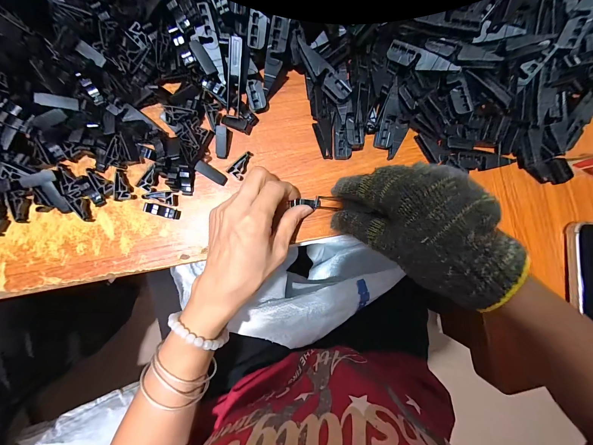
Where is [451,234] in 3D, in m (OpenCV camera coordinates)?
(0.100, 0.008, 0.166)

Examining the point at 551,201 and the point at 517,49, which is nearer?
the point at 517,49

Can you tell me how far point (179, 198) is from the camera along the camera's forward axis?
0.257 metres

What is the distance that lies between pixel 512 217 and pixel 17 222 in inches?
19.79

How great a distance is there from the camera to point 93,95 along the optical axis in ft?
0.776

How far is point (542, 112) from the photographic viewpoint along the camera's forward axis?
0.261 m

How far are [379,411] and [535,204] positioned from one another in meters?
0.277

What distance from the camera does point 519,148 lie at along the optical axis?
0.275 m

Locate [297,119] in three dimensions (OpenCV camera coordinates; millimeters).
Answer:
(1, -108, 271)

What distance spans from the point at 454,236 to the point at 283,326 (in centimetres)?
20.6

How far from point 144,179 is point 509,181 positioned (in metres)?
0.386

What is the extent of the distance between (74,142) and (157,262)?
13.3cm

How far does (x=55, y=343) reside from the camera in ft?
1.479

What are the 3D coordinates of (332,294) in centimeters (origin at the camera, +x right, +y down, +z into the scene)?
(4.4, 8.8, 31.2)

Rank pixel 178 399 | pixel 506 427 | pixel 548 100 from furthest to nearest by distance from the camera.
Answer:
pixel 506 427
pixel 548 100
pixel 178 399

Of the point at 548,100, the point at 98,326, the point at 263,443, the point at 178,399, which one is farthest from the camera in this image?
the point at 98,326

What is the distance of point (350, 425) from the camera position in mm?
187

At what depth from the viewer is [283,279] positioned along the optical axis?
362 millimetres

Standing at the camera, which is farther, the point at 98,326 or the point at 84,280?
the point at 98,326

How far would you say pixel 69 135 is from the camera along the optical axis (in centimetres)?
23.6

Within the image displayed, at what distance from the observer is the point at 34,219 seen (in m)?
0.245

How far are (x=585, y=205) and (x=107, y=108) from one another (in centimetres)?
52.0
